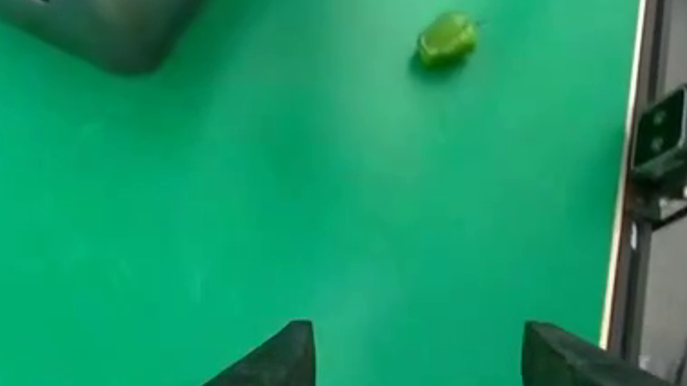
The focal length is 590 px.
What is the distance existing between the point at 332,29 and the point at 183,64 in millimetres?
92

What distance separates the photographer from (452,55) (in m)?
0.360

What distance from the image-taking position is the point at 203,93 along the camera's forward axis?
34.5 centimetres

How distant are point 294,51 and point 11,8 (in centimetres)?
15.0

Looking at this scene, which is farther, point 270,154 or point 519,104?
point 519,104

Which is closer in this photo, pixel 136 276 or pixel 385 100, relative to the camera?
pixel 136 276

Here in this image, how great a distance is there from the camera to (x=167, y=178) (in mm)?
324

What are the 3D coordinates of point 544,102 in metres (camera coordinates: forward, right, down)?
(0.374, 0.128, -0.057)

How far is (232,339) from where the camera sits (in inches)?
11.76

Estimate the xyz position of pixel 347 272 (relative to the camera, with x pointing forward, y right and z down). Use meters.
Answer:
(0.319, 0.002, 0.044)

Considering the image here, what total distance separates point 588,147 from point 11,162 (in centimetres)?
33.1

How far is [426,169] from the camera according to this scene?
0.347 m

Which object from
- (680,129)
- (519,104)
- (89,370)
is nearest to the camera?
(89,370)

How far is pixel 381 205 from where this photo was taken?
33.4cm

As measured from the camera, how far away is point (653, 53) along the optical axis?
0.399m

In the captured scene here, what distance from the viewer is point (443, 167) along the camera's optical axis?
1.141 ft

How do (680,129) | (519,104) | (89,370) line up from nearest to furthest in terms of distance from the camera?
(89,370) → (680,129) → (519,104)

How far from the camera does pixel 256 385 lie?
7.7cm

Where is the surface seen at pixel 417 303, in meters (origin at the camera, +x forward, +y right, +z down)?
(0.318, 0.041, 0.061)

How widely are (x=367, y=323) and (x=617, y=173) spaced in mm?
186

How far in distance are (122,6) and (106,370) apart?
17.4 cm

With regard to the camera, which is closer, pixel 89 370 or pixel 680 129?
pixel 89 370

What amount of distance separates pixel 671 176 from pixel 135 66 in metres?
0.307
